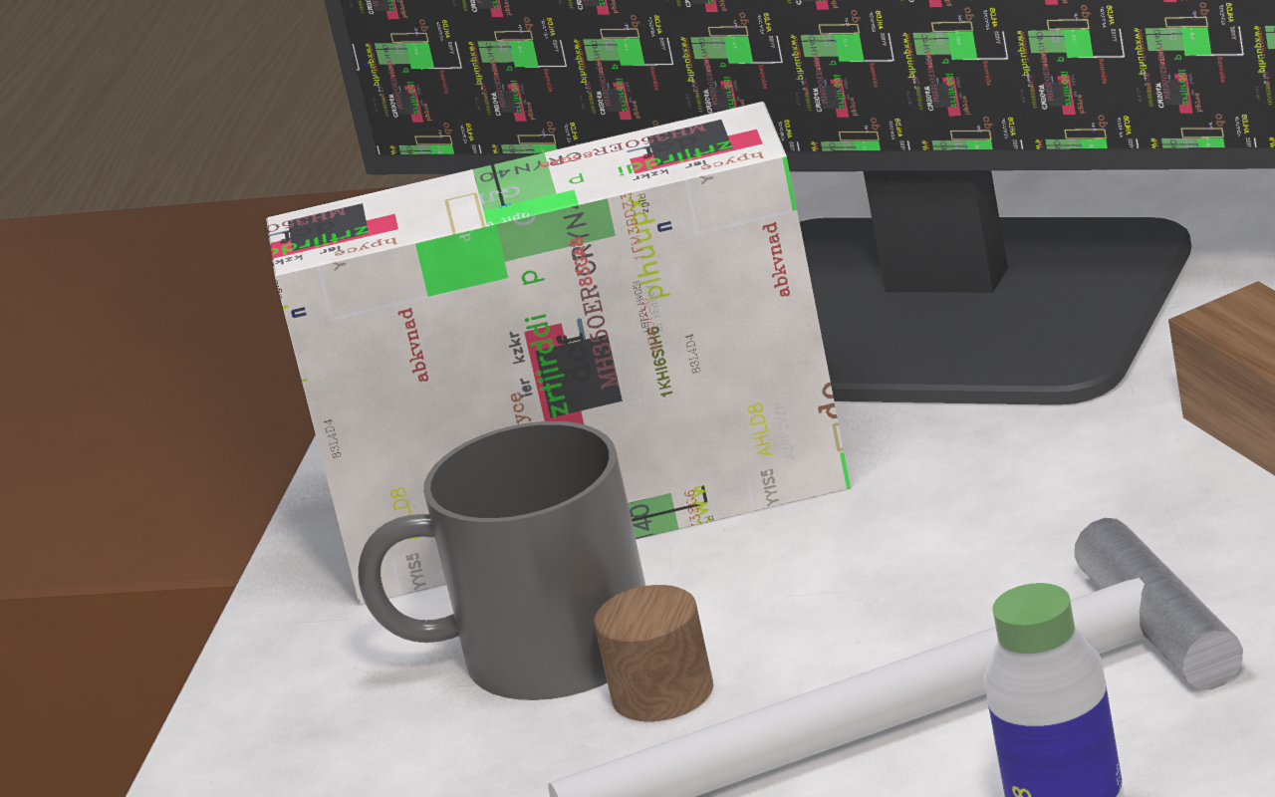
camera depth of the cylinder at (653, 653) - 1.85 meters.
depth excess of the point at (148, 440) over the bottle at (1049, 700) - 1.41 meters.
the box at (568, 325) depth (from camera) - 1.95 meters.
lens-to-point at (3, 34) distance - 5.07 meters.
